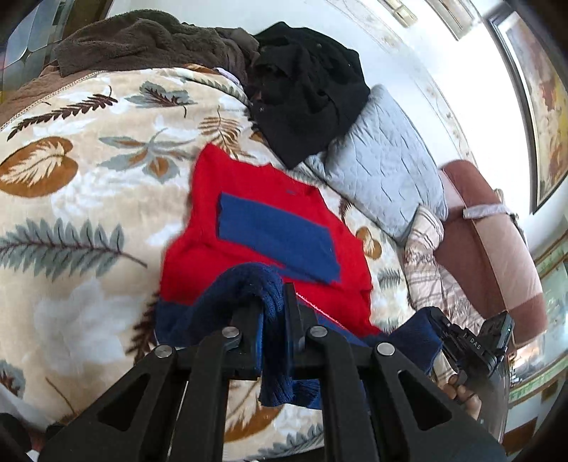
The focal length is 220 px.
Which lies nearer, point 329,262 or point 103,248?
point 103,248

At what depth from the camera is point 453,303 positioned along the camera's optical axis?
21.93 inches

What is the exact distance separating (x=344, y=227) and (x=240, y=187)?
292 mm

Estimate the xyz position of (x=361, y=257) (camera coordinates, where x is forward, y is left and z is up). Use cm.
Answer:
(46.1, -19.9, -5.6)

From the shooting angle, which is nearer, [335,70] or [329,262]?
[329,262]

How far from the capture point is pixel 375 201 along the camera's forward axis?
0.63 m

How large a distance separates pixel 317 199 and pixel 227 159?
0.23m

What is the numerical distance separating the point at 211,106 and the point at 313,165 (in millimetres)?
320

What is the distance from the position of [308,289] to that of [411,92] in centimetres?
94.9

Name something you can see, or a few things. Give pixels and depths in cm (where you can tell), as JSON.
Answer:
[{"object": "grey quilted pillow", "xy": [383, 160], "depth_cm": 58.2}, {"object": "brown fleece", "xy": [142, 39]}, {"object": "navy hem", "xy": [249, 281]}, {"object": "headboard", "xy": [497, 249]}, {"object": "small red sweater", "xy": [249, 185], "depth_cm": 37.1}, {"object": "black garment", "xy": [305, 89], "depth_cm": 47.3}]

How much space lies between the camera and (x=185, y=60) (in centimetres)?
42.7

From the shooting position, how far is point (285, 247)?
1.088 ft

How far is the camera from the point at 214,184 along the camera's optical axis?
305 millimetres

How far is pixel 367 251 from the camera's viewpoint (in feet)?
1.84

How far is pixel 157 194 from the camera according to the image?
0.25 metres

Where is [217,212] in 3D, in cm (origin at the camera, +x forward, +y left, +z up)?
(29.2, 7.6, 2.7)

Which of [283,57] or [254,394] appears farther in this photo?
[283,57]

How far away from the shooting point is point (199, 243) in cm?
25.8
